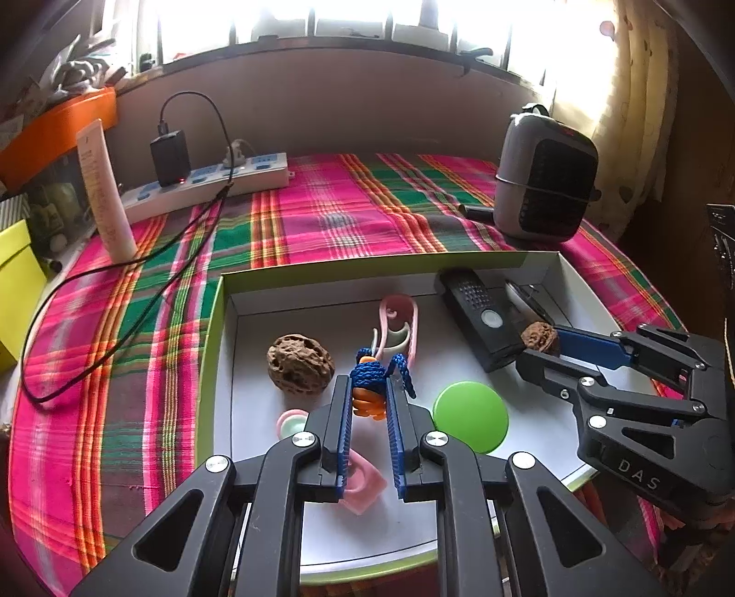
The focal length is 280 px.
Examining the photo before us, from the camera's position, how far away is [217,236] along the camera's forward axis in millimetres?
230

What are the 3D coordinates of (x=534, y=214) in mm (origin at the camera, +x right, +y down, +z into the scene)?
(162, -94, 228)

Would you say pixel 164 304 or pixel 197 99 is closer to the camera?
pixel 164 304

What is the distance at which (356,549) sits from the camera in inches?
3.41

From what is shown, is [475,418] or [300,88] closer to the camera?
[475,418]

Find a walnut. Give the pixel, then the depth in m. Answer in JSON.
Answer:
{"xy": [301, 363], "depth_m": 0.118}

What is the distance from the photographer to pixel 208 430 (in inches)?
3.69

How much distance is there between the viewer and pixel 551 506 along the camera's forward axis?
4.8 centimetres

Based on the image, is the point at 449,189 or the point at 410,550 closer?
the point at 410,550

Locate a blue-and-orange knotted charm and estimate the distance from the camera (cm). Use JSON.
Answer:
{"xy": [370, 383], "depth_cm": 11.7}

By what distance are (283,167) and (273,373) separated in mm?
267

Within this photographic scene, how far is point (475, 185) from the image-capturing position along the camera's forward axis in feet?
1.186

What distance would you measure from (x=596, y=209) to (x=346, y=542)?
0.862 meters

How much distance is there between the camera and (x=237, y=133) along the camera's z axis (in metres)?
0.385

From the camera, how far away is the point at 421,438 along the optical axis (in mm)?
79

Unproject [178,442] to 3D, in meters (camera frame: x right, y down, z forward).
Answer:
(-0.096, 0.067, 0.109)

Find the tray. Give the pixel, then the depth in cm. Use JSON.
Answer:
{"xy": [220, 349], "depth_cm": 12.8}

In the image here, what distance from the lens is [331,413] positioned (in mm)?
93

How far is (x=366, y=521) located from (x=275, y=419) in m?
0.064

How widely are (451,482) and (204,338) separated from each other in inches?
6.10
